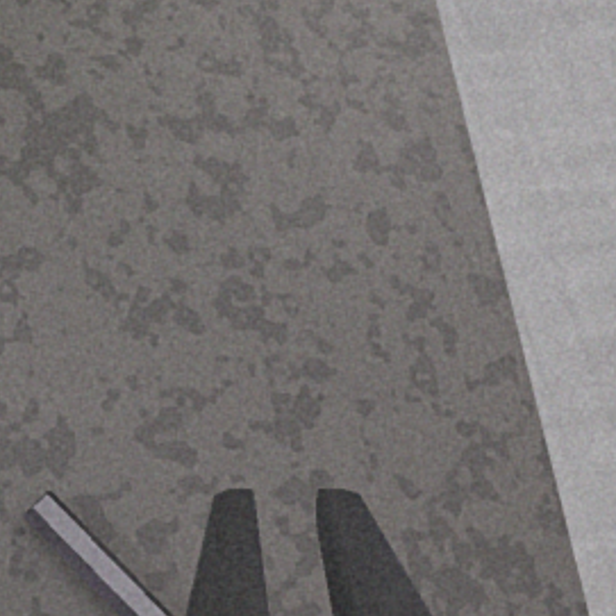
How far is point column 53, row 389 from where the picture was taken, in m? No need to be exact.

The depth is 0.19 metres.

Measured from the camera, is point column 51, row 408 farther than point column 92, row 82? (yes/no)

No

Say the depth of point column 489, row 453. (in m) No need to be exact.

It's 0.22 metres away.

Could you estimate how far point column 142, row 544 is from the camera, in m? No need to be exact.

The depth is 0.18 metres.

